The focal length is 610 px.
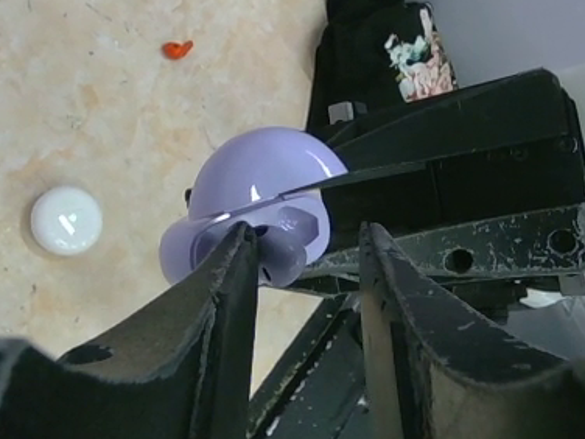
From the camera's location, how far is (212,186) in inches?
6.35

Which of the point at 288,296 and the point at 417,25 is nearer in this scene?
the point at 288,296

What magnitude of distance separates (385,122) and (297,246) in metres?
0.068

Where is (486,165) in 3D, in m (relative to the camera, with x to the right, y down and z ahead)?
(0.067, -0.019, 0.208)

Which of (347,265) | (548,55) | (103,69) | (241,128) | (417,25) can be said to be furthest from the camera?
(548,55)

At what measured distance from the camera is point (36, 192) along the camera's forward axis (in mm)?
439

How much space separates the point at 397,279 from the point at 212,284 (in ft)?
0.104

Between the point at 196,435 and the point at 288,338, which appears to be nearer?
the point at 196,435

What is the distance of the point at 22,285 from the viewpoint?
0.423 m

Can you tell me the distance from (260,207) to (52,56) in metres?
0.372

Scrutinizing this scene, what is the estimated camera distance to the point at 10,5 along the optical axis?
448 millimetres

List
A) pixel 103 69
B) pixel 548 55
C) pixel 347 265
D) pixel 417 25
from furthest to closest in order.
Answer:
pixel 548 55, pixel 417 25, pixel 103 69, pixel 347 265

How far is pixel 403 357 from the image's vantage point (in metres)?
0.080

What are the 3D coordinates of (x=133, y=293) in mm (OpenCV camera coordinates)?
(-121, 55, 474)

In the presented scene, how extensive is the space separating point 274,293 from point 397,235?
375mm

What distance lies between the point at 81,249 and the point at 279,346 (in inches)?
8.00

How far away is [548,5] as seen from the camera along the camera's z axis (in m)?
0.707

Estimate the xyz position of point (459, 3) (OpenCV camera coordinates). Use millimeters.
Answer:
(218, -281, 764)

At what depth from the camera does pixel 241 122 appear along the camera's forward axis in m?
0.574

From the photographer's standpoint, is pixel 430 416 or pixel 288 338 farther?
pixel 288 338

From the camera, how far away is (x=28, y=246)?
0.430m

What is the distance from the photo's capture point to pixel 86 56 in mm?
482

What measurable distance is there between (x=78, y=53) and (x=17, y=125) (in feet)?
0.263
